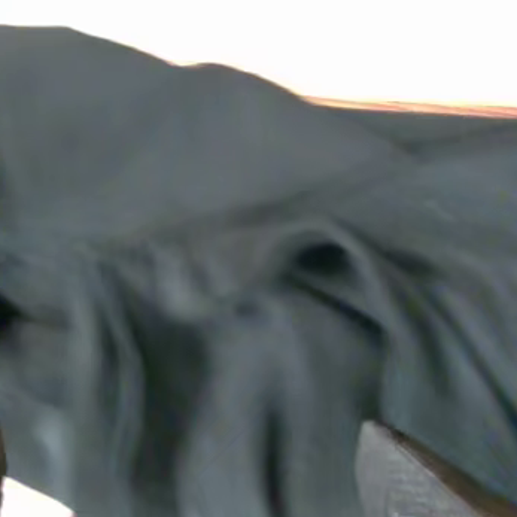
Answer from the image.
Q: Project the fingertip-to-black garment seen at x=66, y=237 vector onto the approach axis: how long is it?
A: ~121 millimeters
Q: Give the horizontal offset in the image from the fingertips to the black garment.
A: 55 millimeters left
